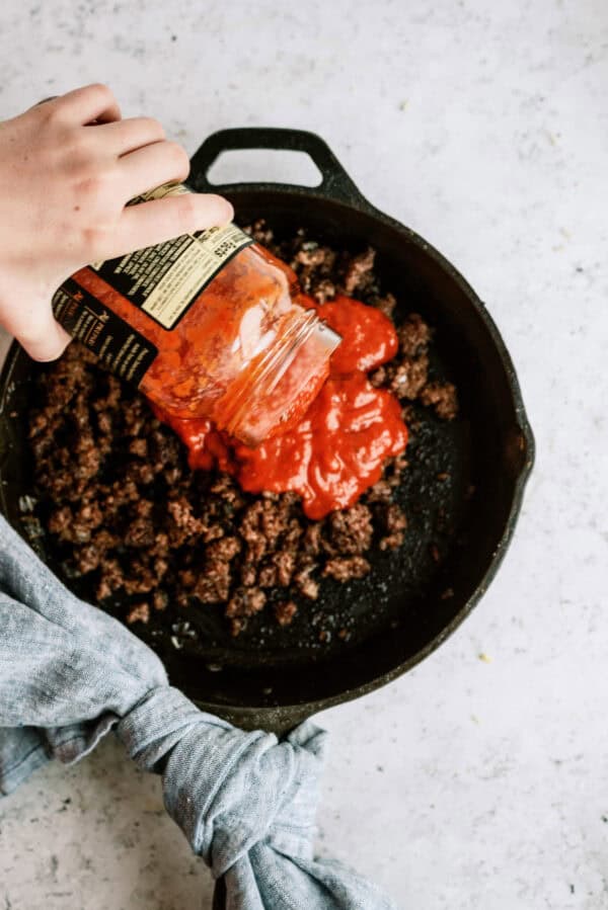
How wide should I open the fingers to get around the browned ground beef? In cm, please. Just the number.
24.3
Length of the skillet helper handle at column 277, row 143? In cm, please. Just the number.
9.9
What width must the gripper clear to close on the red tomato sauce at column 324, row 428? In cm, please. Just the number.
11.0
The skillet helper handle at column 277, row 143 and the jar label at column 172, row 265: which is further from the camera?
skillet helper handle
Teleop here, how wide is the glass jar so I can set the jaws? In cm, please. Just the number.
9.7
depth from camera for the glass jar
In cm, please. Just the number.
62.6
Let me know the depth of the red tomato sauce at column 324, row 428. In cm, please. Just the number.
70.6
